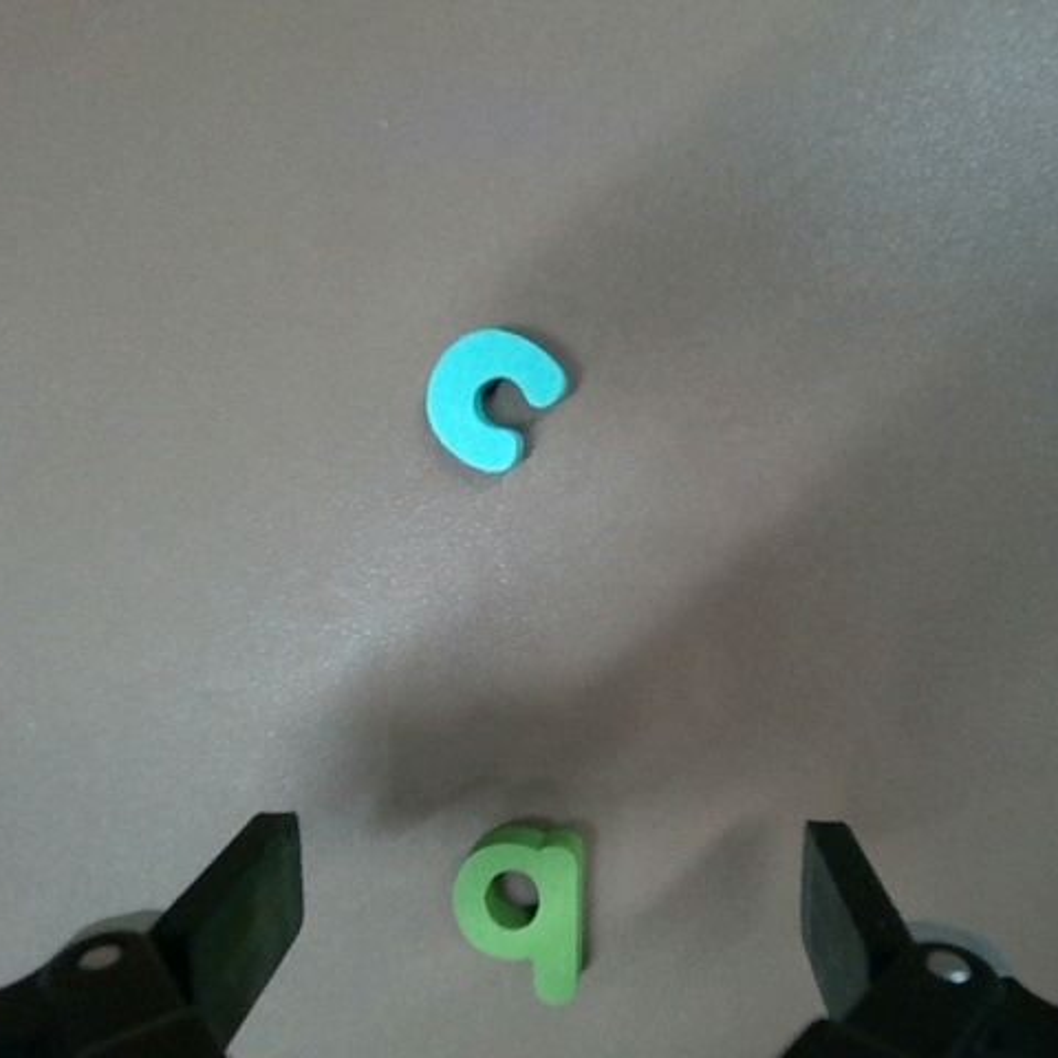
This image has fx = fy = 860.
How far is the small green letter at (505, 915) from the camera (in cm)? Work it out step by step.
Physical size ≈ 2.4 cm
Edge pixels: (457, 915), (583, 915)
Size in the image = 583 - 457 = 126 px
Depth = focal length × physical size / size in the image = 860 × 2.4 / 126 = 16.4 cm
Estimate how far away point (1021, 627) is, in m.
0.160
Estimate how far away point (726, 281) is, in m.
0.157
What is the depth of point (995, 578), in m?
0.159
